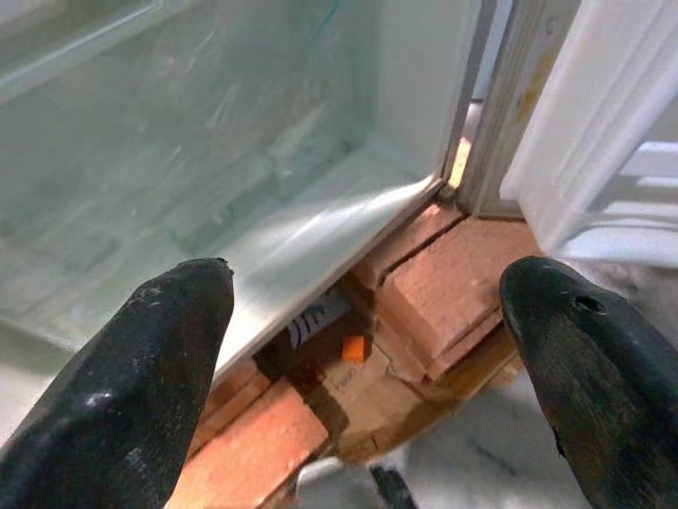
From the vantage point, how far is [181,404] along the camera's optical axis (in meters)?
0.074

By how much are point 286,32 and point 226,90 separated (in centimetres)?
6.1

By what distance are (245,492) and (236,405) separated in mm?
91

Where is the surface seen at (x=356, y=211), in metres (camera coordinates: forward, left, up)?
(0.429, -0.014, 0.044)

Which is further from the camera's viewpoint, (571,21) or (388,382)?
(388,382)

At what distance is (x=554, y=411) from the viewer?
80mm

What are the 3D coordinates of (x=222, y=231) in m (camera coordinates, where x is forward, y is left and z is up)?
(0.402, 0.111, 0.022)

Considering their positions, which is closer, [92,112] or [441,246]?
[92,112]

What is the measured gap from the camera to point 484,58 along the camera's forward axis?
0.324m

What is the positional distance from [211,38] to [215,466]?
1.394 ft

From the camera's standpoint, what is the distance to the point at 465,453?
1.795 ft

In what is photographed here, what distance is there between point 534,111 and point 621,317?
0.966 feet

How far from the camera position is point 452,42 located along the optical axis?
1.084 ft

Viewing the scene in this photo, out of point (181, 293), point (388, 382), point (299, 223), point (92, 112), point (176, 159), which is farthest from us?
point (388, 382)

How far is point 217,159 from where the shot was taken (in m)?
0.345

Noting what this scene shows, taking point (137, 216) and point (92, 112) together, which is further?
point (137, 216)

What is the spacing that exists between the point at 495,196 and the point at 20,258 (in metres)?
0.387

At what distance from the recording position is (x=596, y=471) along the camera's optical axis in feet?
0.225

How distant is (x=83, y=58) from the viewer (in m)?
0.218

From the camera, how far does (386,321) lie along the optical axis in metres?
0.529

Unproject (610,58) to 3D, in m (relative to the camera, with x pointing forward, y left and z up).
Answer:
(0.241, -0.151, 0.111)

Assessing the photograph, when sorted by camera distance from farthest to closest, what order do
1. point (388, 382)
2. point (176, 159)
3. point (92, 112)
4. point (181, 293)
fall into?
point (388, 382), point (176, 159), point (92, 112), point (181, 293)

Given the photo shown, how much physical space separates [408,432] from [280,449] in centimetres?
15.7
